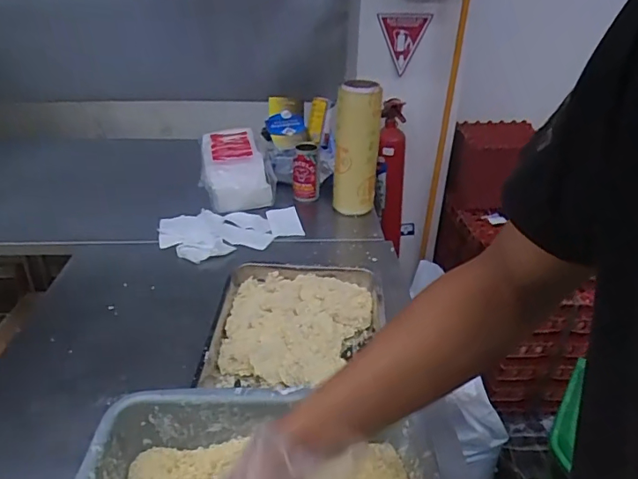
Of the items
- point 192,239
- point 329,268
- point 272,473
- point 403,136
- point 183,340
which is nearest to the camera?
point 272,473

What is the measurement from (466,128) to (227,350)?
53.27 inches

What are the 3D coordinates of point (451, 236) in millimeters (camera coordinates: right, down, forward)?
(536, -12, 1974)

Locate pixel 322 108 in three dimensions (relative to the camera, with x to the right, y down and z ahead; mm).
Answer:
(12, -403, 1507)

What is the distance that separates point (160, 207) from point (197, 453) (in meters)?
1.053

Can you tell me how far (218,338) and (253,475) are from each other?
0.482 meters

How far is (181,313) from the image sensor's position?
0.900 metres

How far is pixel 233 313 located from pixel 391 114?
1.010 m

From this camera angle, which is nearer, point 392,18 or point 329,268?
point 329,268

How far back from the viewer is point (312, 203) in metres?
1.295

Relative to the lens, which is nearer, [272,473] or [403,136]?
[272,473]

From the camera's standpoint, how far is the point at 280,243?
1.116m

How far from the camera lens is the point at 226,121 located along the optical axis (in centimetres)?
211.2

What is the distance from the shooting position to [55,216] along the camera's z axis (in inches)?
55.73

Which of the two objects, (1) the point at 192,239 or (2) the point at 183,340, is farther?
(1) the point at 192,239

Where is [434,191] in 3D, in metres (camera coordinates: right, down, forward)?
(0.441, -0.183, 1.862)

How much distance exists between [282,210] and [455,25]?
83.4 cm

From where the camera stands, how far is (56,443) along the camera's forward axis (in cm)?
65.4

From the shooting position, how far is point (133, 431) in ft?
1.766

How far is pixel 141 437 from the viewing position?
54.6 centimetres

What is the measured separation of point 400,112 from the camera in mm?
1616

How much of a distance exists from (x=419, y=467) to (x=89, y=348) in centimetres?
57.3

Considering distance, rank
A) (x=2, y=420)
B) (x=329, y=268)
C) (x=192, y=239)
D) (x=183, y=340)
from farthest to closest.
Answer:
(x=192, y=239), (x=329, y=268), (x=183, y=340), (x=2, y=420)
